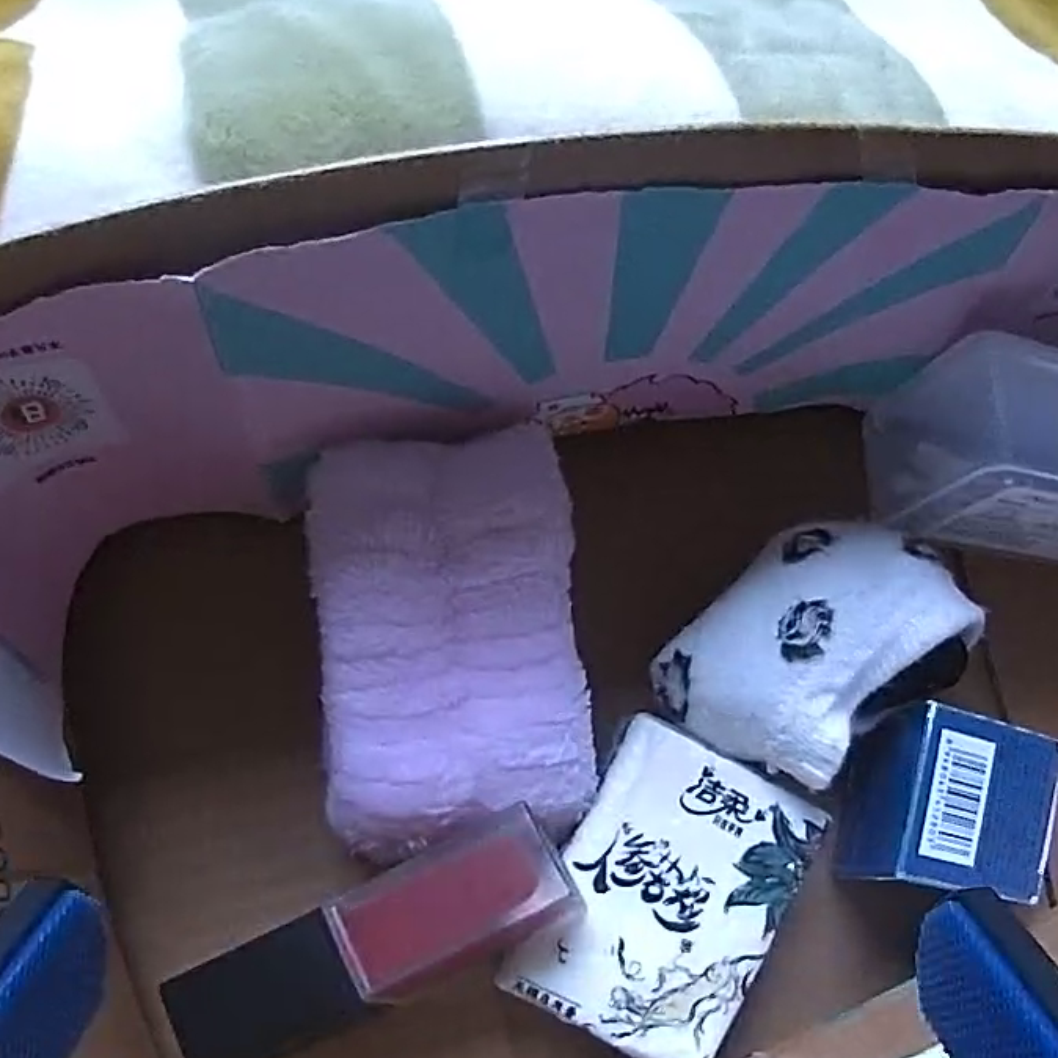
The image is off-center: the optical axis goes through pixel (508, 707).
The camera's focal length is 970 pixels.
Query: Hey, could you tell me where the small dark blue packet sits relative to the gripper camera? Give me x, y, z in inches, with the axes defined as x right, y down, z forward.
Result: [3.5, 1.4, 7.2]
